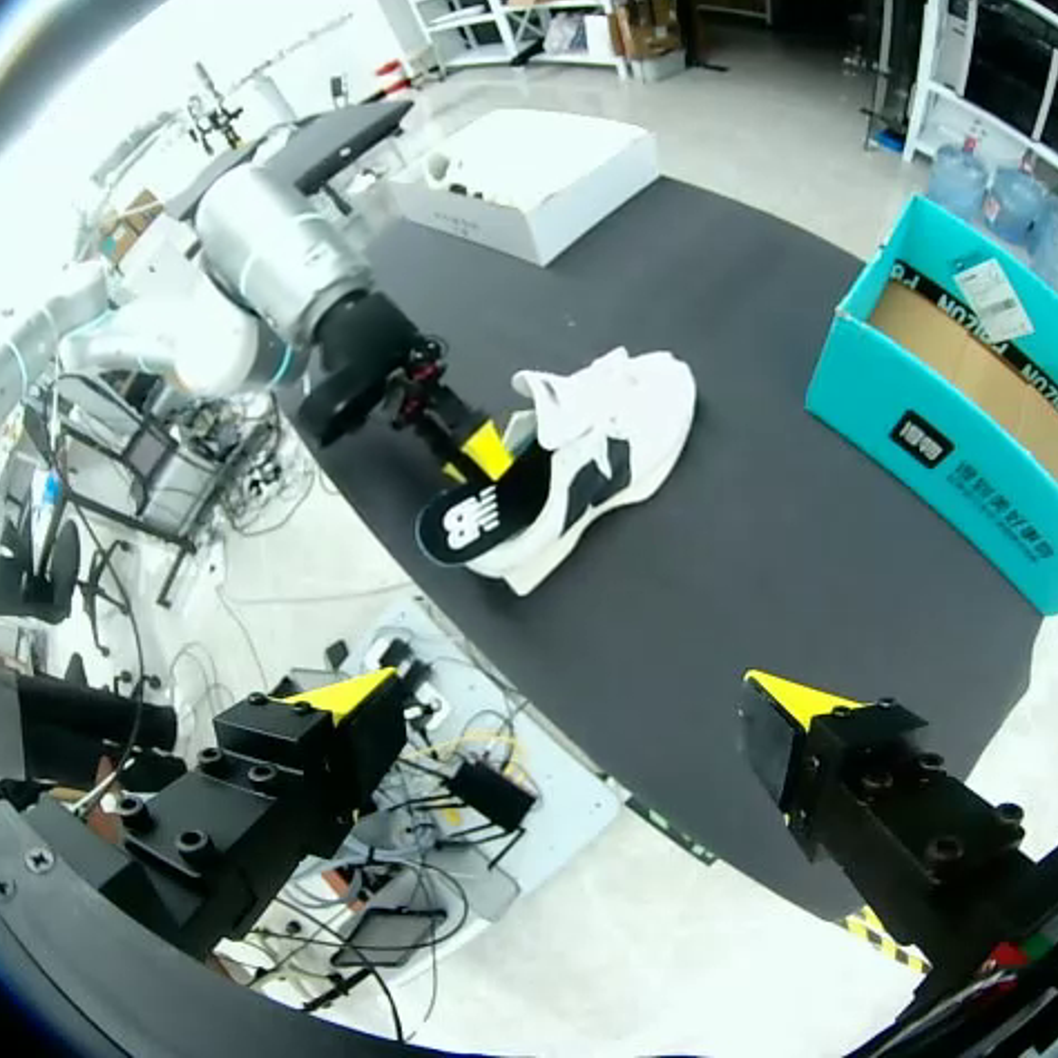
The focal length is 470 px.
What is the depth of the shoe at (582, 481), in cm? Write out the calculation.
Actual size ≈ 20.3 cm
Endpoints: (562, 562), (615, 352)
Size in pixels = √((615 - 562)² + (562 - 352)²) = 217 px
Distance from the camera = focal length · actual size / size in pixels = 470 · 20.3 / 217 = 44.0 cm
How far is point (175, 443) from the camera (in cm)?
135.7
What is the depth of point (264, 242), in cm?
27.0
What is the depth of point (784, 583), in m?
0.412
